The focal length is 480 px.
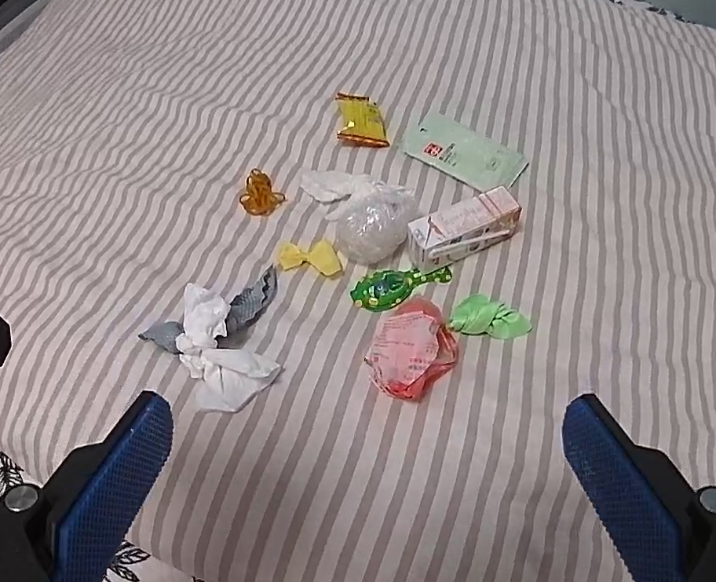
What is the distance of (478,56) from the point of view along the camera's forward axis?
26.35 inches

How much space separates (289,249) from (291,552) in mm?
307

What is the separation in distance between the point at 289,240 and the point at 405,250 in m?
0.13

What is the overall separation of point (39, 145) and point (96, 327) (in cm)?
40.9

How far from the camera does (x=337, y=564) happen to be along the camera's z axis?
0.33 meters

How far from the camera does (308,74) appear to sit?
0.68 m

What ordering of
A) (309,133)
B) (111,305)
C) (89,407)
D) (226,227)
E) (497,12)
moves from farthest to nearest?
(497,12) → (309,133) → (226,227) → (111,305) → (89,407)

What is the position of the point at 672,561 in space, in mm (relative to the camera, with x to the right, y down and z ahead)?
(56, 50, 63)

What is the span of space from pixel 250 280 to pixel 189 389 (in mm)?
140

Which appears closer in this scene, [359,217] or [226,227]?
[359,217]

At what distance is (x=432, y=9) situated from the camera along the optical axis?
0.73 meters

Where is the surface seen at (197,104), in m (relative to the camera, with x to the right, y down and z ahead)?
(-0.240, -0.274, 0.651)

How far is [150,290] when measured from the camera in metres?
0.49

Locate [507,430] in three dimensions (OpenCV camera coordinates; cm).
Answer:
(12.6, 11.9, 38.4)

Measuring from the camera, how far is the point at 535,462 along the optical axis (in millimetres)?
366

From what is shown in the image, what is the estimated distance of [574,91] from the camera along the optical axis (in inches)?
24.43

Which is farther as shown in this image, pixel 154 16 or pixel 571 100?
pixel 154 16

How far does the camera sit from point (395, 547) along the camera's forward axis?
33.5 centimetres

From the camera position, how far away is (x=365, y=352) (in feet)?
1.45

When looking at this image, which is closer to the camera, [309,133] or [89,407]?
[89,407]

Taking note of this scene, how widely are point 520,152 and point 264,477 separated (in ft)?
1.56

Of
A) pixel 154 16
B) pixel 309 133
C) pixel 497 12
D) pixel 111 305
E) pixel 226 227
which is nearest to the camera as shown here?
pixel 111 305

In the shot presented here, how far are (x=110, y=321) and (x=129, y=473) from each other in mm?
415
